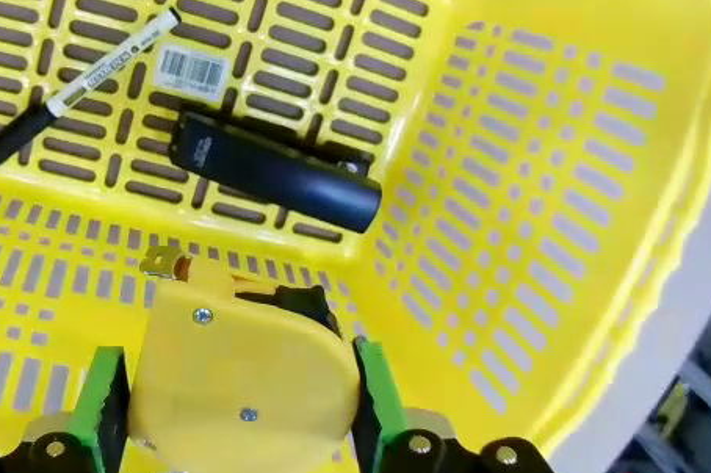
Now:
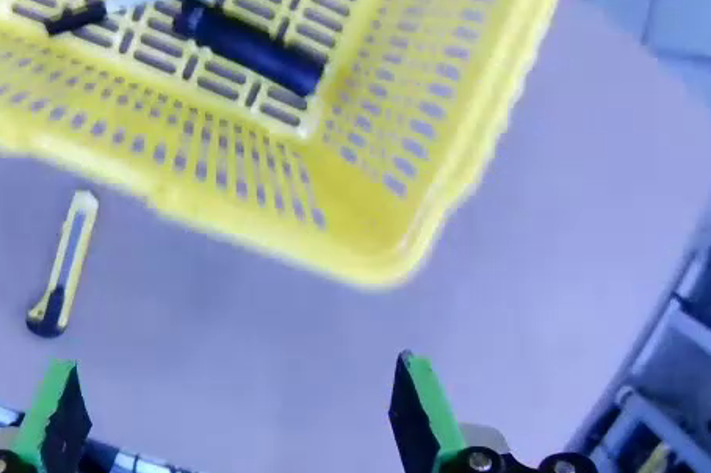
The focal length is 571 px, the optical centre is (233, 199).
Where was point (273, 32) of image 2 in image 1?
[302, 135]
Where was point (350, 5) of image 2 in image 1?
[398, 86]
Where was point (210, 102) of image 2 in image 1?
[229, 233]
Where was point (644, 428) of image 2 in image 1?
hidden
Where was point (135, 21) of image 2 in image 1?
[121, 143]
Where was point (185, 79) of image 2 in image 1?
[195, 207]
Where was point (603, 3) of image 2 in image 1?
out of view
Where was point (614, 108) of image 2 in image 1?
hidden
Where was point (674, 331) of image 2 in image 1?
hidden
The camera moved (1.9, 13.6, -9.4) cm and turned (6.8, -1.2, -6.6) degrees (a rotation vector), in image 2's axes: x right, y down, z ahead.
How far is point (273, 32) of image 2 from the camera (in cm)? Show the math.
In image 1: (302, 135)
Lens distortion: small
With the camera's turn undone = (302, 135) rotated by (-6.8, 1.2, 6.6) degrees = (317, 212)
Parallax in y = 212 - 32 = 180 px
Pixels from centre = 212 - 199 = 13 px
Depth = (focal length * move down - pixels from centre * move ahead) / parallax = (571 * 13.6 - 13 * (-9.4)) / 180 = (7765.6 - (-122.2)) / 180 = 7887.8 / 180 = 43.8 cm
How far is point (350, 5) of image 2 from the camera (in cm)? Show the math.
In image 1: (398, 86)
Lens distortion: too large to triangulate
Estimated depth ~ 42.5 cm
